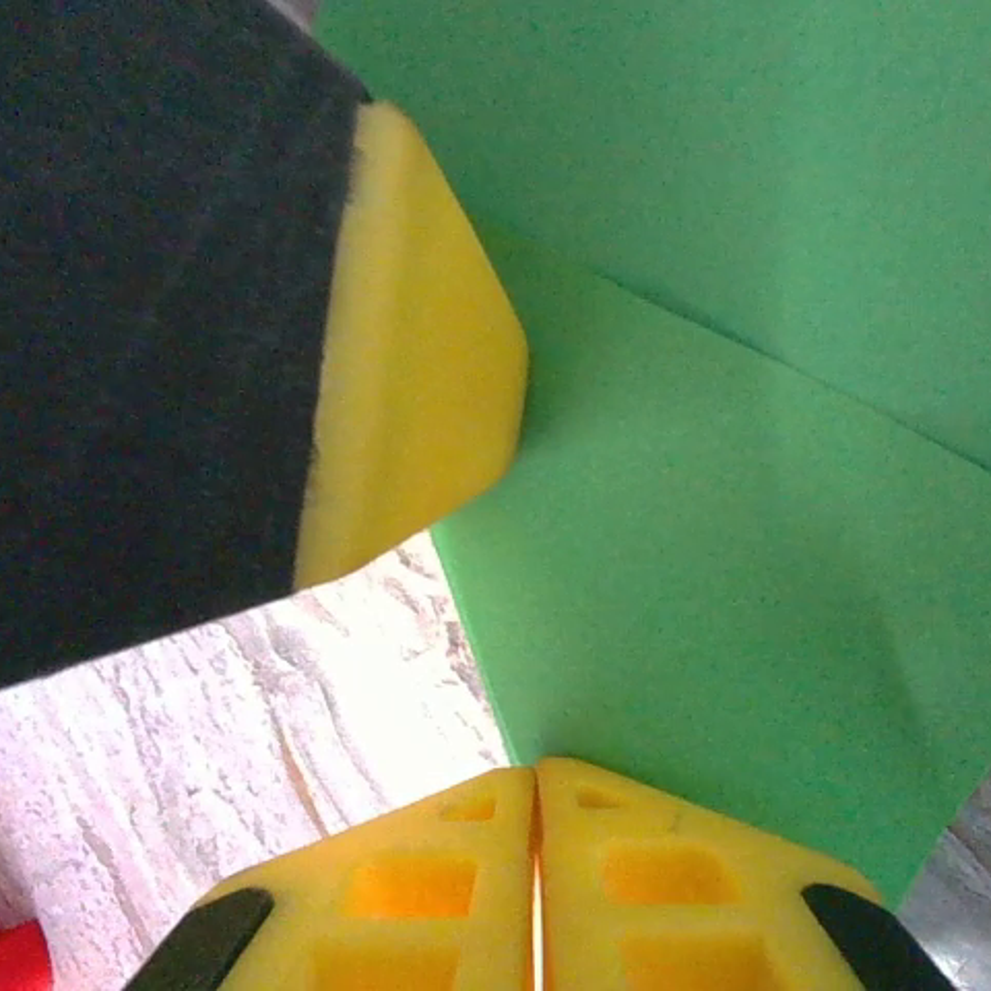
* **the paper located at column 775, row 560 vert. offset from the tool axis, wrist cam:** Up by 3.1 cm.
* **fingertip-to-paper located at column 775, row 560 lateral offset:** Right by 2.4 cm.
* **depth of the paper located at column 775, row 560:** 8.3 cm.
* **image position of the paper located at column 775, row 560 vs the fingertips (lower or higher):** Higher.
